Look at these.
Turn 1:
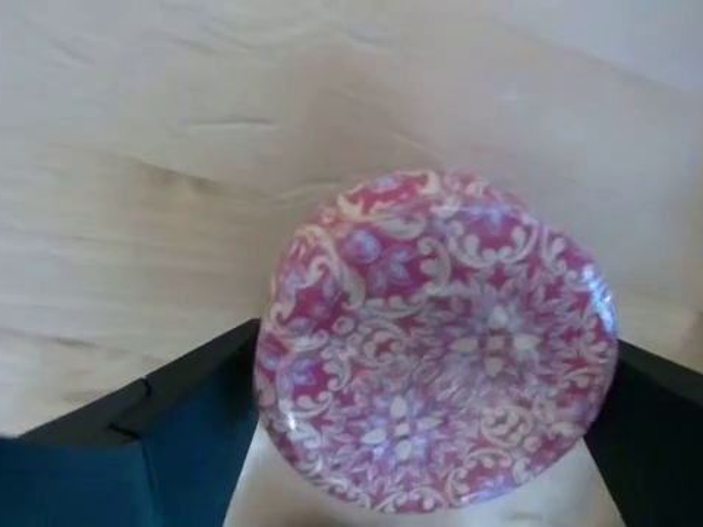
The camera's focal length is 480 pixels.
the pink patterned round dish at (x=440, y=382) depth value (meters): 0.080
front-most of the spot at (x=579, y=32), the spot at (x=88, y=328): spot at (x=579, y=32)
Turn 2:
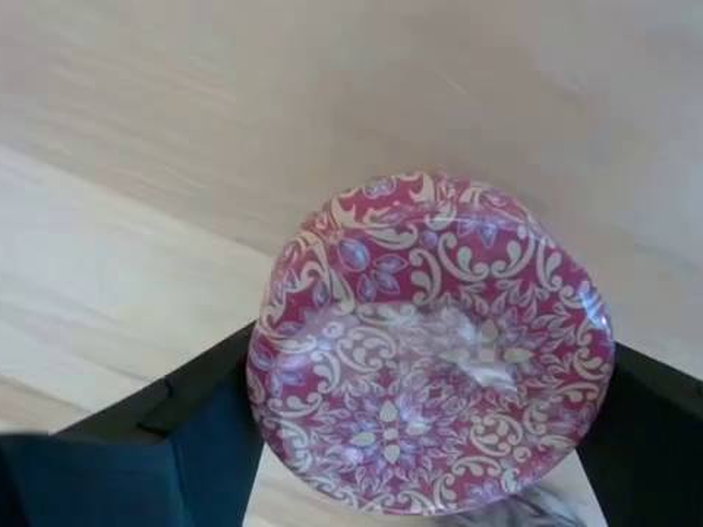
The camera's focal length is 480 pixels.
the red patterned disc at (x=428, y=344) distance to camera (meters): 0.076
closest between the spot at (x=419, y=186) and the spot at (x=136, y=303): spot at (x=419, y=186)
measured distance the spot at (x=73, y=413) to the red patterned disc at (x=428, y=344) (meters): 0.172
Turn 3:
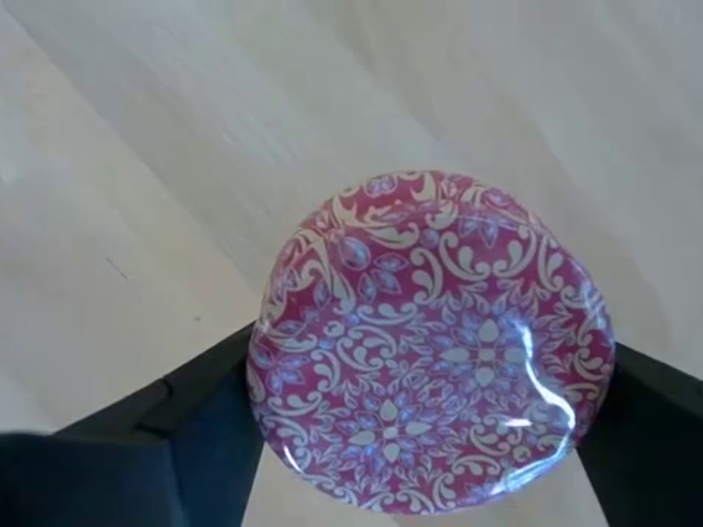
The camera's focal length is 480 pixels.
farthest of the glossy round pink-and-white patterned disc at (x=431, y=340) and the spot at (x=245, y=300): spot at (x=245, y=300)
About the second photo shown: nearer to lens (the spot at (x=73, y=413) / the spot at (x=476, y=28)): spot at (x=476, y=28)
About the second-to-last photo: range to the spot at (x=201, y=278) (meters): 0.152
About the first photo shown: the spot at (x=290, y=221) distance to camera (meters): 0.107
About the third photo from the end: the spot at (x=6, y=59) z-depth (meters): 0.093
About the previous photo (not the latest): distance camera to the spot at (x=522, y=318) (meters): 0.073
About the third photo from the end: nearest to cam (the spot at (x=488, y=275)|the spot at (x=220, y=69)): spot at (x=488, y=275)
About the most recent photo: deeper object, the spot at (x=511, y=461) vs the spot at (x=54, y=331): spot at (x=54, y=331)
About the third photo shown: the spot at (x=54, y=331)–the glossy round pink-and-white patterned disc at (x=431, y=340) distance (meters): 0.349
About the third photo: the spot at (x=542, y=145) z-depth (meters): 0.287
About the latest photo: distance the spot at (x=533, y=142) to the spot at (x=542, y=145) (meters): 0.006
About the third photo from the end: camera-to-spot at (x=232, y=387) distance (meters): 0.085
